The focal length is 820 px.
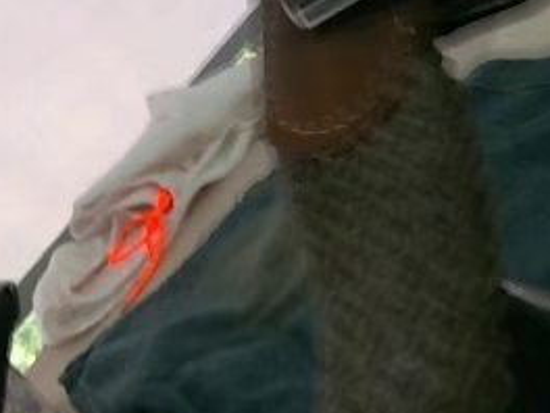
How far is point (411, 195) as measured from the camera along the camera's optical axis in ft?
0.37

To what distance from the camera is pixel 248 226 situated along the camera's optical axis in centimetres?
53.2

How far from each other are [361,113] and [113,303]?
1.670 ft

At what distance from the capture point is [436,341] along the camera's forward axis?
9.9 centimetres

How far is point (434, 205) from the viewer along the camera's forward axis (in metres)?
0.11

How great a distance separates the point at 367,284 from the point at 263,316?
11.91 inches

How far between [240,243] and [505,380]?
425 millimetres

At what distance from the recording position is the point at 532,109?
0.40 metres

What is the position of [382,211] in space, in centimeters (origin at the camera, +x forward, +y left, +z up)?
(11.3, -1.4, -0.1)

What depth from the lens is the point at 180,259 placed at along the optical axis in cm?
59.2

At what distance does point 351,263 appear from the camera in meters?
0.11

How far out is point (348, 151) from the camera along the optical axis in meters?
0.12

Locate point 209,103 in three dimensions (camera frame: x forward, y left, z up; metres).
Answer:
(0.748, 0.061, 0.091)

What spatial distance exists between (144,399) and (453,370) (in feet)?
1.06

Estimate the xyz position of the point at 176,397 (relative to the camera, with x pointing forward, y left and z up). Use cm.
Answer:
(38.0, 4.7, -9.0)

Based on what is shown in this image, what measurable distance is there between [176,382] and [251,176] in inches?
10.89

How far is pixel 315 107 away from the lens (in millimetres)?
127
